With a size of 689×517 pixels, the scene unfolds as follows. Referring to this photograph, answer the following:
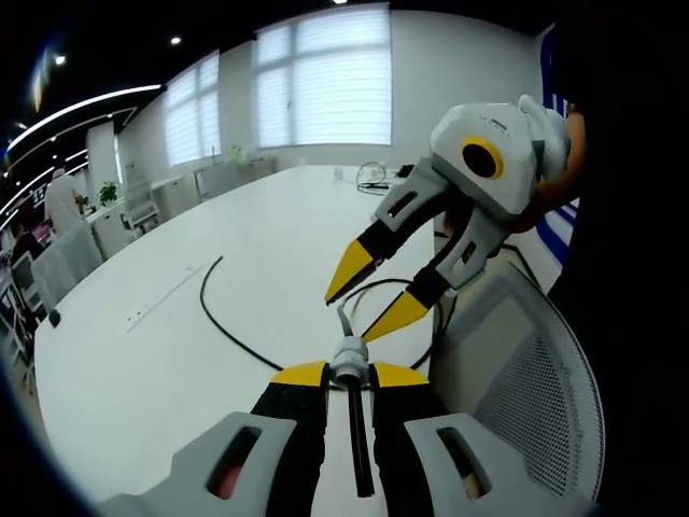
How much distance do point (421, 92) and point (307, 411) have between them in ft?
8.51

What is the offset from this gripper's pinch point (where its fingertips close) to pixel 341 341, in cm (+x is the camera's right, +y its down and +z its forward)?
(-0.7, -0.8, 2.3)

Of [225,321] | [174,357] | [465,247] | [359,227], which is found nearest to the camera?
[465,247]

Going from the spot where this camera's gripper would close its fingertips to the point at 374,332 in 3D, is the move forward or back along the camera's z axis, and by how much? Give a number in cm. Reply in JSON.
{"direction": "forward", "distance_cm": 4.4}

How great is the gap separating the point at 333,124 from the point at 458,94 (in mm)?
1440

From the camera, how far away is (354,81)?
1945 mm

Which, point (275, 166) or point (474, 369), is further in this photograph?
point (275, 166)

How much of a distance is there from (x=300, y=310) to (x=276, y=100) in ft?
9.86

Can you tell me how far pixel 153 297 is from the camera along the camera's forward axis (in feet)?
1.37

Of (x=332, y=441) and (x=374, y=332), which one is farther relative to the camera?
(x=332, y=441)

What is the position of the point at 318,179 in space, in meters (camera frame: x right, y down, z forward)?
(-0.199, -0.554, 1.461)

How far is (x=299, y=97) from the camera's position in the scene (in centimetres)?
221.9

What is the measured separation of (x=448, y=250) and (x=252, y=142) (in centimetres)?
337.7

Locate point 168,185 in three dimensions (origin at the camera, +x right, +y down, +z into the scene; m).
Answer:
(-2.718, -1.150, 2.531)

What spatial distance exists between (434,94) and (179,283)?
2.54 m

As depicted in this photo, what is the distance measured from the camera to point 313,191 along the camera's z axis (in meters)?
1.17

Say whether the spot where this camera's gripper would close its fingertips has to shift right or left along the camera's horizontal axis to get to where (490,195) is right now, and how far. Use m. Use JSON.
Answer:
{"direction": "right", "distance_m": 0.091}

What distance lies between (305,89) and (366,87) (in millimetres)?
763

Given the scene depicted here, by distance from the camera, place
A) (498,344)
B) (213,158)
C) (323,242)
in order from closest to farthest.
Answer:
(498,344)
(323,242)
(213,158)

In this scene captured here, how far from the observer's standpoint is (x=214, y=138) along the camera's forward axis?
9.396 ft

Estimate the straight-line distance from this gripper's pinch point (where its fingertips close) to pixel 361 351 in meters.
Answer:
0.01

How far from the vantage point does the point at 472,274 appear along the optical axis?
14.5 centimetres

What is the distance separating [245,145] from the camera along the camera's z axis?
9.097 ft

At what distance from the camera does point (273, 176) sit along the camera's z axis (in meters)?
1.69

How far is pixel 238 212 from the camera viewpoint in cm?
91.6

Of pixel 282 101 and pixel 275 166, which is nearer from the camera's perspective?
pixel 282 101

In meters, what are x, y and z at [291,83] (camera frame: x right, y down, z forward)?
(-0.703, -2.214, 2.139)
